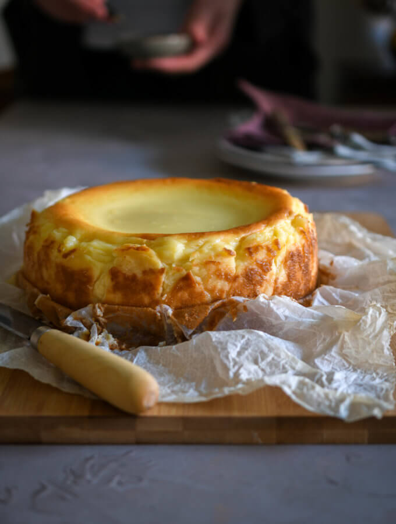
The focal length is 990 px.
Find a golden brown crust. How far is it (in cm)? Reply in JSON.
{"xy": [171, 255], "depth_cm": 67.1}
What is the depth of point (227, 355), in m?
0.630
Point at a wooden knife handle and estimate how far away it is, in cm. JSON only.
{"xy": [98, 371], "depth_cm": 59.6}
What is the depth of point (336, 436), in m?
0.593
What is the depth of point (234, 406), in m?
0.603
